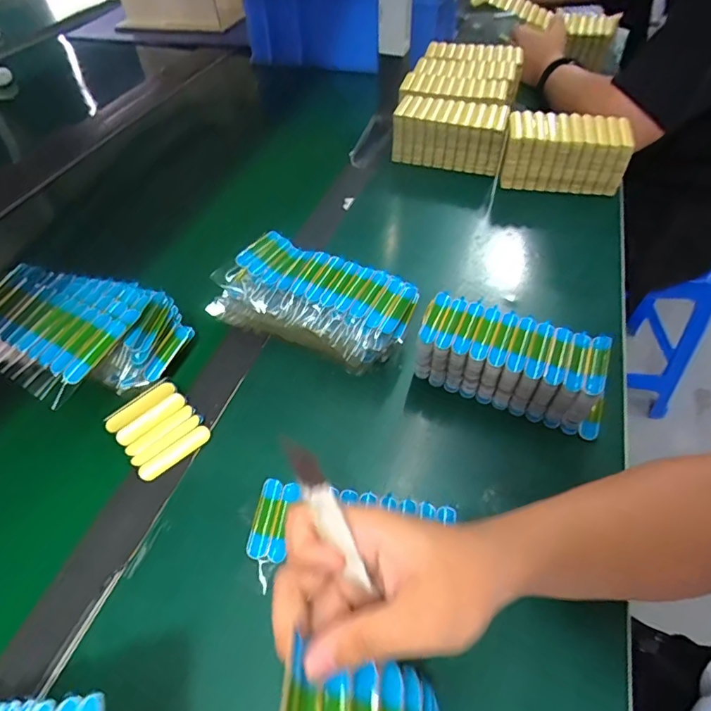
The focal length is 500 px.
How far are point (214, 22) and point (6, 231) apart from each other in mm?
826

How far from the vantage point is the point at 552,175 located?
0.683 meters

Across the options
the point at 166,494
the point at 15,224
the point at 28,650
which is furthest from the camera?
the point at 15,224

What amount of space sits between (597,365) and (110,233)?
1.521 m

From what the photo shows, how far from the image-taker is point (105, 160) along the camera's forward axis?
1.384 m

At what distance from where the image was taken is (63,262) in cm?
153.1

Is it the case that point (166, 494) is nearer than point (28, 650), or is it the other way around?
point (28, 650)

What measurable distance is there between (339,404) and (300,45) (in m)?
0.804

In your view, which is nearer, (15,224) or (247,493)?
(247,493)

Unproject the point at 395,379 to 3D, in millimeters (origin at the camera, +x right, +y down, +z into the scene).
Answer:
(40, 23, 488)

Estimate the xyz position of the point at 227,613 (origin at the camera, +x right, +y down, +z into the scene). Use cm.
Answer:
(-8.9, 18.0, 34.6)

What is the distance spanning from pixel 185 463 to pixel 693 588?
0.386 metres

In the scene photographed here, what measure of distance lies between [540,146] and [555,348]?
13.84 inches

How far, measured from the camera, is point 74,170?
1.372 metres

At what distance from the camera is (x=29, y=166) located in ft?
4.146

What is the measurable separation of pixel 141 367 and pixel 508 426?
0.334m

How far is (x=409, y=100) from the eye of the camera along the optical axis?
72.8 cm

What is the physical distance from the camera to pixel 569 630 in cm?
32.2

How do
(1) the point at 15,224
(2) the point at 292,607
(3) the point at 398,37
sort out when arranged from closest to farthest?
1. (2) the point at 292,607
2. (3) the point at 398,37
3. (1) the point at 15,224

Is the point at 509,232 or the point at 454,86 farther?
the point at 454,86

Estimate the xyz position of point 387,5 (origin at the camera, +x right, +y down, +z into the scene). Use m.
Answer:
(0.047, -0.516, 0.733)

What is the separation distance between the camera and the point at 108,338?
41.3cm

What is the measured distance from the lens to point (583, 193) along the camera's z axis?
70.8 cm
